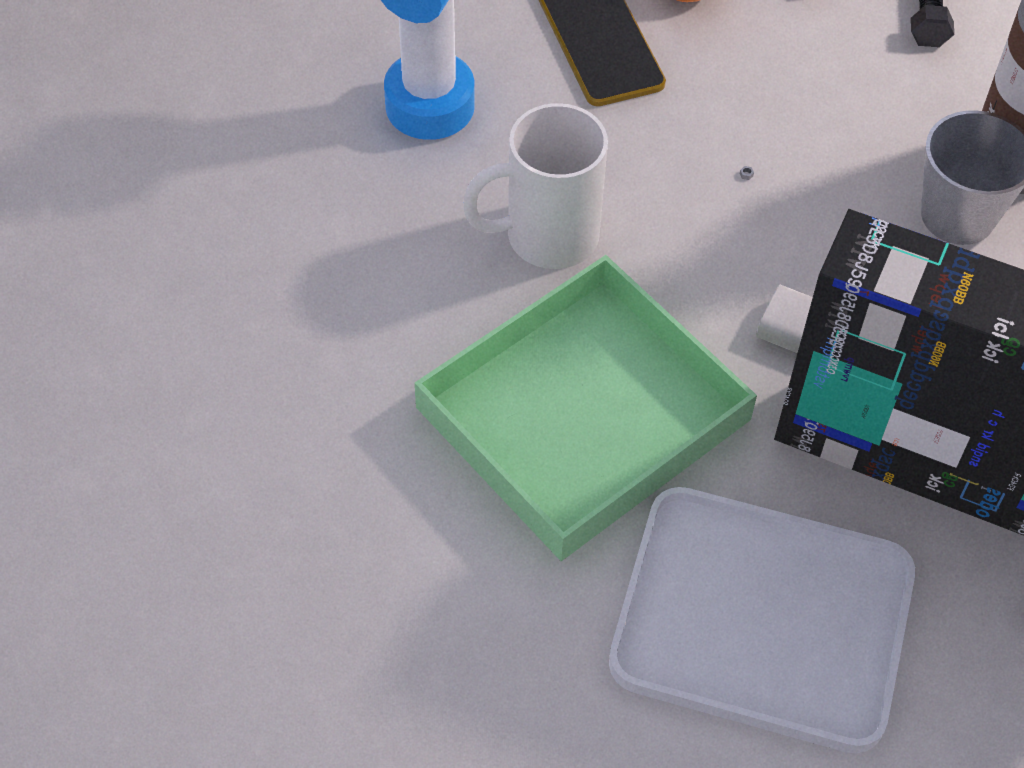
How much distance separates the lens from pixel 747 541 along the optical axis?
116.0 cm

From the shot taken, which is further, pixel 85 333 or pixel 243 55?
pixel 243 55

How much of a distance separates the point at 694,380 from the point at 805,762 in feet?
0.96

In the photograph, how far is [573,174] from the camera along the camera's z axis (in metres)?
1.20

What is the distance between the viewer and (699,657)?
111.3 centimetres

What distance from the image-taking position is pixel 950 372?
106.4cm

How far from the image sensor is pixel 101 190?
1327 millimetres

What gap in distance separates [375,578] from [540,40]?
1.691 ft

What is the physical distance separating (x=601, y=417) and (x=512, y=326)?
0.09m

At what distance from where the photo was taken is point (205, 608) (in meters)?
1.13

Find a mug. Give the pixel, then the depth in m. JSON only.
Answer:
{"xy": [547, 202], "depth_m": 1.225}

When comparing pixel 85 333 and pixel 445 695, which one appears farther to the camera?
pixel 85 333

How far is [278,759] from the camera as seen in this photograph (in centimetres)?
107.4

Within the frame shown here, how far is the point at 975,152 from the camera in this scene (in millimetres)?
1308

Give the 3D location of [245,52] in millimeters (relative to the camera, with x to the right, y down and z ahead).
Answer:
(-221, -276, 1410)

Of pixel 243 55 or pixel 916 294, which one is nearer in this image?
pixel 916 294

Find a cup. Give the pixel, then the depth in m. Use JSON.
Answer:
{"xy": [972, 164], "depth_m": 1.316}

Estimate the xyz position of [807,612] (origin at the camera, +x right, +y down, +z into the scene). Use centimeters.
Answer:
(19.7, 15.2, 113.2)

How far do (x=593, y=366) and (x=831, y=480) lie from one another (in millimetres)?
189
